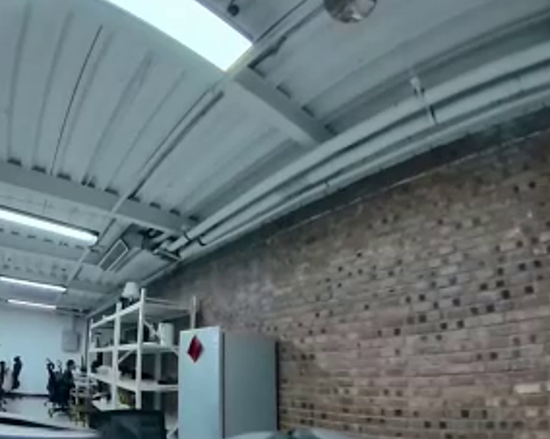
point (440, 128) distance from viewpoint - 1.51 metres.
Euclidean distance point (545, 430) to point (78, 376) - 6.55 metres.
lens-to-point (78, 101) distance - 1.74 metres.
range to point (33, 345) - 4.42 metres.
